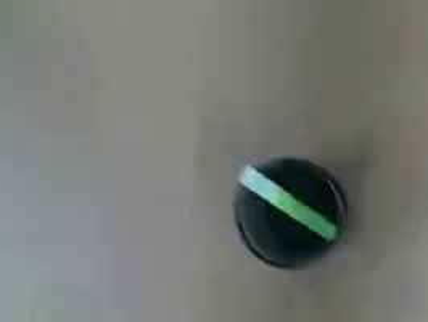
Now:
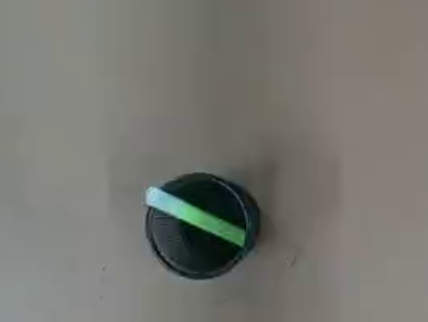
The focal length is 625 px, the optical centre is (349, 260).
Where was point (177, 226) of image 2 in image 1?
[265, 209]
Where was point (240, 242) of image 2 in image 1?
[325, 233]
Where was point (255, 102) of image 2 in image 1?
[360, 90]
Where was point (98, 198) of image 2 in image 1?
[186, 167]
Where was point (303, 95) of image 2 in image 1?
[412, 90]
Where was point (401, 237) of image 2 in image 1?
out of view
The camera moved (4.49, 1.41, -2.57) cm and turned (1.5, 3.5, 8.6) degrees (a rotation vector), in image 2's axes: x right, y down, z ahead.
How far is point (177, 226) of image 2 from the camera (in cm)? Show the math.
In image 1: (265, 209)
Lens distortion: small
Without the rotation = (265, 209) rotated by (-1.5, -3.5, -8.6) degrees = (221, 241)
Parallax in x = 221 − 177 = 44 px
Pixels from centre = 221 − 349 = -128 px
Depth = (focal length × move right − pixels from centre × move ahead) / parallax = (625 × 4.49 − (-128) × (-2.57)) / 44 = (2806.25 − 328.96) / 44 = 2477.29 / 44 = 56.3 cm
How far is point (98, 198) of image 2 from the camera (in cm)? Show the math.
In image 1: (186, 167)
Lens distortion: small
Without the rotation = (186, 167) rotated by (-1.5, -3.5, -8.6) degrees = (134, 211)
Parallax in x = 134 − 98 = 36 px
Pixels from centre = 134 − 349 = -215 px
Depth = (focal length × move right − pixels from centre × move ahead) / parallax = (625 × 4.49 − (-215) × (-2.57)) / 36 = (2806.25 − 552.55) / 36 = 2253.7 / 36 = 62.6 cm
